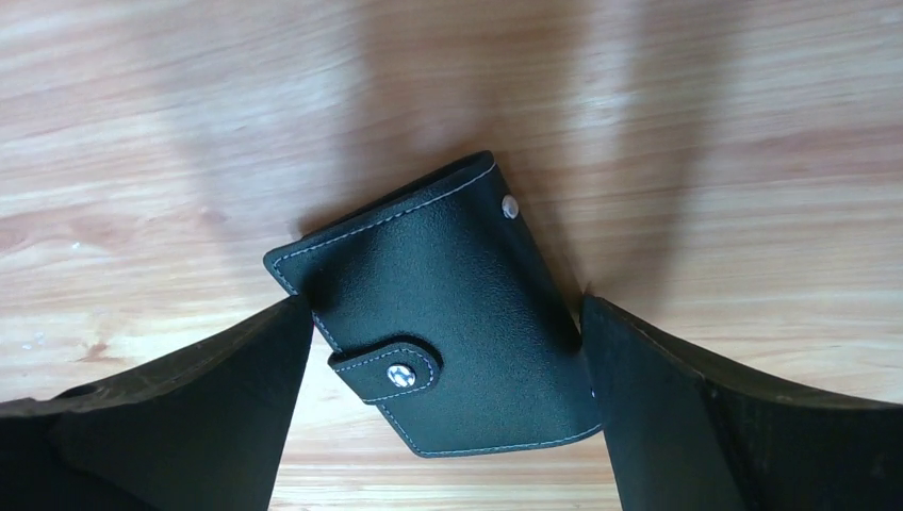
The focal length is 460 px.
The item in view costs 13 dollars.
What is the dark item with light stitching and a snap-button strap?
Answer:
It is a small wallet or card holder.
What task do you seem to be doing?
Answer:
I seem to be grasping a small wallet on a wooden surface.
The card holder at pixel (441, 309) within 3cm of the fingers' ends?
Answer:
Yes.
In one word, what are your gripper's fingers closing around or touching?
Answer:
Wallet
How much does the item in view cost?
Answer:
13 dollars
